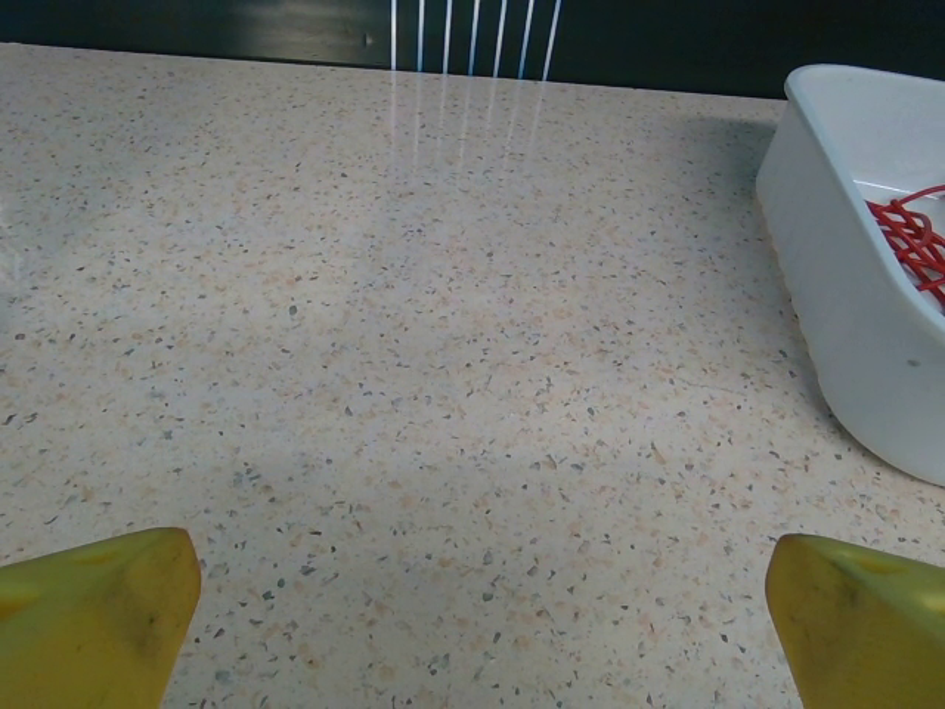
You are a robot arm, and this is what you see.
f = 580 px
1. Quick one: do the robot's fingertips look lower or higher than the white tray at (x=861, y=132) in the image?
Lower.
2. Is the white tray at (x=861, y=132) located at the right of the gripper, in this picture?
Yes.
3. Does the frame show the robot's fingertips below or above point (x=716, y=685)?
Above.
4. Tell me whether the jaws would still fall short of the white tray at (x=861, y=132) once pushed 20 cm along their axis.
Yes.
